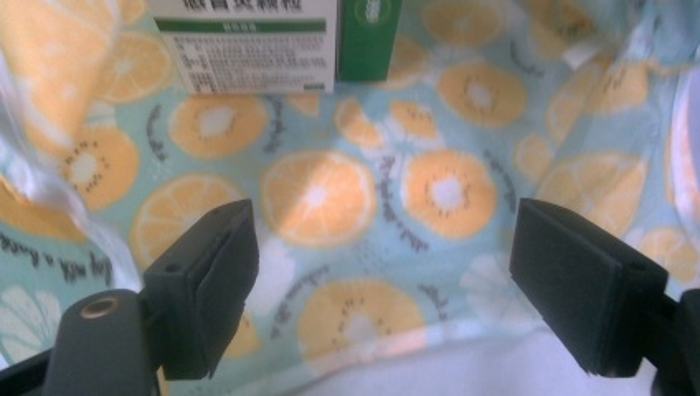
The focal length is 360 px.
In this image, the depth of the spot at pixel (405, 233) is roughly 15.8 cm.
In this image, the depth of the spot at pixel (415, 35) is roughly 21.8 cm.
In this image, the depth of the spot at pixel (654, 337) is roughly 6.4 cm.
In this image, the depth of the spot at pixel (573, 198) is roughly 17.6 cm.
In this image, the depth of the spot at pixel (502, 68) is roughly 21.2 cm.
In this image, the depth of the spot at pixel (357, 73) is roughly 19.0 cm.
